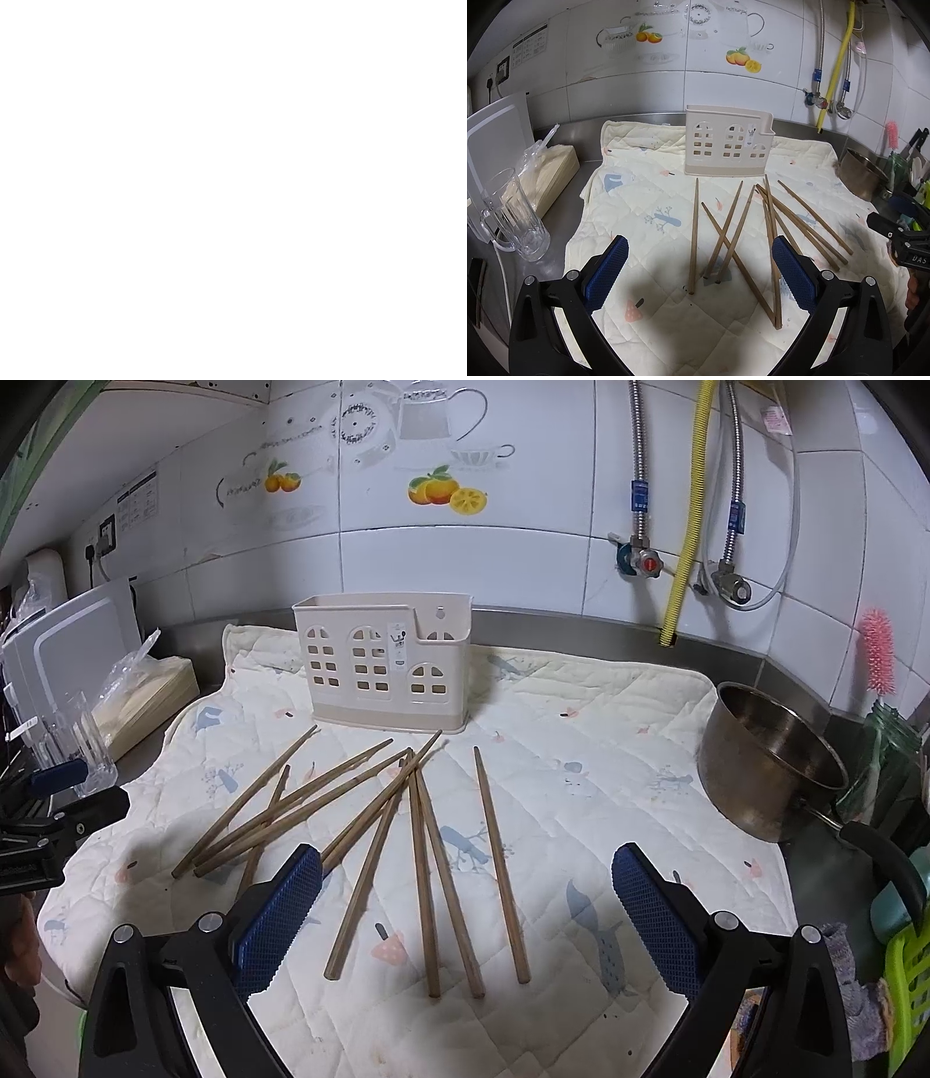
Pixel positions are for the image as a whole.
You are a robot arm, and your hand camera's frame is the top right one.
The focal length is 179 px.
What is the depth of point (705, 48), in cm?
33.8
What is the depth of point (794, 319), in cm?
14.6
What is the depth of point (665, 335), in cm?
13.6
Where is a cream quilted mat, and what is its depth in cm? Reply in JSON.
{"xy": [646, 185], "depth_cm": 34.4}
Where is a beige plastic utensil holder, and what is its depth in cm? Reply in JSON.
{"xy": [727, 146], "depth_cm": 35.2}
